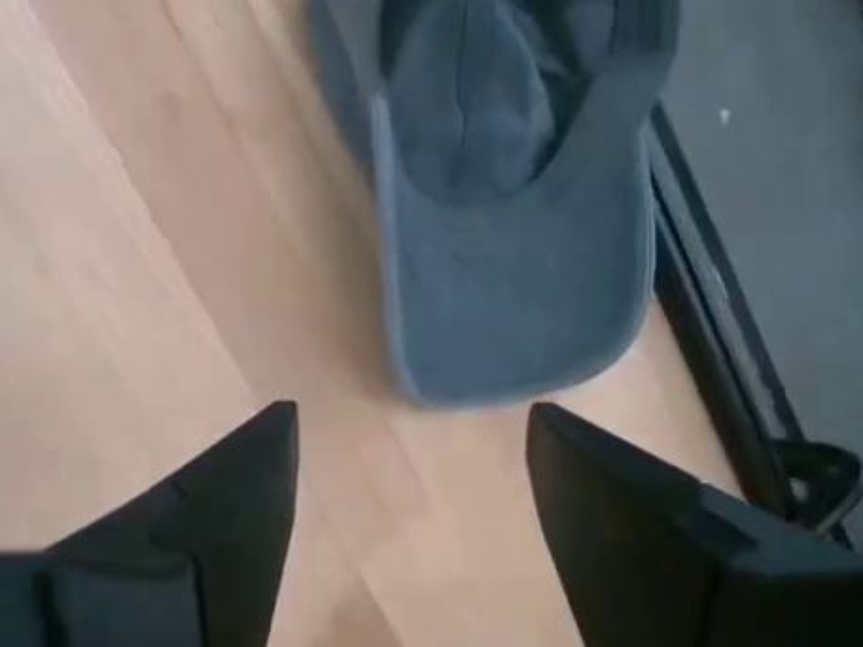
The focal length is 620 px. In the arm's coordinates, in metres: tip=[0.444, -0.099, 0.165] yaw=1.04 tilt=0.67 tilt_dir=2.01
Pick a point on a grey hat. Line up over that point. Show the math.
Grey hat: pixel (494, 89)
Where the gripper would land: (222, 444)
Gap right in the image ≈ 0.118 m
Gap up in the image ≈ 0.172 m
Image right, in the arm's axes = (cos(yaw), sin(yaw)) = (cos(1.04), sin(1.04)) = (0.506, 0.862)
Image up, in the arm's axes = (-sin(yaw), cos(yaw)) = (-0.862, 0.506)
Move = gap right * image right + gap up * image up = 0.118 * (0.506, 0.862) + 0.172 * (-0.862, 0.506) = (-0.089, 0.189) m
Target = tip + move = (0.444, -0.099) + (-0.089, 0.189) = (0.355, 0.090) m
Length of the move = sqrt((-0.089)^2 + 0.189^2) = 0.209 m
Already lined up (within 0.02 m)? 0.209 >= 0.02, so no
